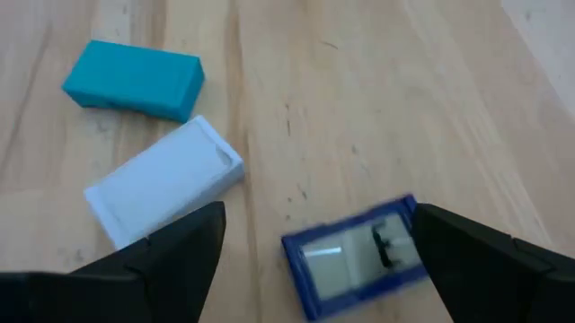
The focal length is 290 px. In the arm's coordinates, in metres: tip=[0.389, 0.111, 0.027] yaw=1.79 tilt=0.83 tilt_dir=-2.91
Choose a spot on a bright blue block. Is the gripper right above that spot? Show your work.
Bright blue block: at (135, 79)
Where the gripper would land: (314, 222)
Gap right in the image ≈ -0.088 m
Gap up in the image ≈ 0.070 m
Image right, in the arm's axes = (cos(yaw), sin(yaw)) = (cos(1.79), sin(1.79)) = (-0.217, 0.976)
Image up, in the arm's axes = (-sin(yaw), cos(yaw)) = (-0.976, -0.217)
Move = gap right · image right + gap up · image up = -0.088 · (-0.217, 0.976) + 0.070 · (-0.976, -0.217) = (-0.049, -0.101) m
New position = tip + move = (0.389, 0.111) + (-0.049, -0.101) = (0.340, 0.010) m
Length of the move = √((-0.049)² + (-0.101)²) = 0.112 m
Lined up (within 0.02 m)? 0.112 ≥ 0.02, so no
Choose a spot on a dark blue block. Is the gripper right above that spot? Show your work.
Dark blue block: at (359, 256)
Where the gripper would land: (314, 222)
Gap right in the image ≈ 0.018 m
Gap up in the image ≈ -0.013 m
Image right, in the arm's axes = (cos(yaw), sin(yaw)) = (cos(1.79), sin(1.79)) = (-0.217, 0.976)
Image up, in the arm's axes = (-sin(yaw), cos(yaw)) = (-0.976, -0.217)
Move = gap right · image right + gap up · image up = 0.018 · (-0.217, 0.976) + (-0.013) · (-0.976, -0.217) = (0.009, 0.020) m
New position = tip + move = (0.389, 0.111) + (0.009, 0.020) = (0.398, 0.131) m
Length of the move = √(0.009² + 0.020²) = 0.022 m
Lined up (within 0.02 m)? 0.022 ≥ 0.02, so no
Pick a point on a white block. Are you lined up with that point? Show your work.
White block: at (162, 193)
Where the gripper would land: (314, 222)
Gap right in the image ≈ -0.064 m
Gap up in the image ≈ 0.010 m
Image right, in the arm's axes = (cos(yaw), sin(yaw)) = (cos(1.79), sin(1.79)) = (-0.217, 0.976)
Image up, in the arm's axes = (-sin(yaw), cos(yaw)) = (-0.976, -0.217)
Move = gap right · image right + gap up · image up = -0.064 · (-0.217, 0.976) + 0.010 · (-0.976, -0.217) = (0.004, -0.065) m
New position = tip + move = (0.389, 0.111) + (0.004, -0.065) = (0.393, 0.046) m
Length of the move = √(0.004² + (-0.065)²) = 0.065 m
Lined up (within 0.02 m)? 0.065 ≥ 0.02, so no
